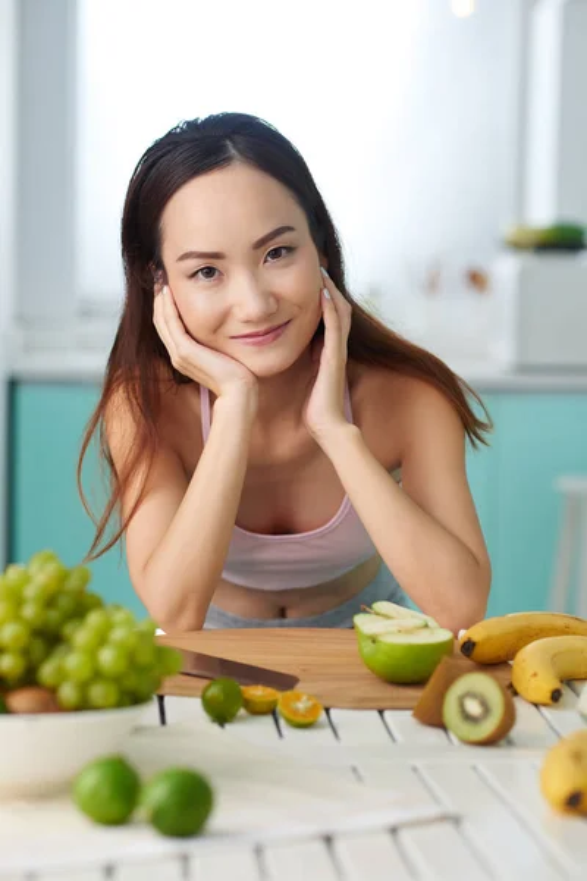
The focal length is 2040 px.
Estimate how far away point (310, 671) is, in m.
1.600
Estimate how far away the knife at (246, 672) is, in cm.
155.2
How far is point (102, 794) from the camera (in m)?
1.201
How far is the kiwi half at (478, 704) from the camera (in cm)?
139.0
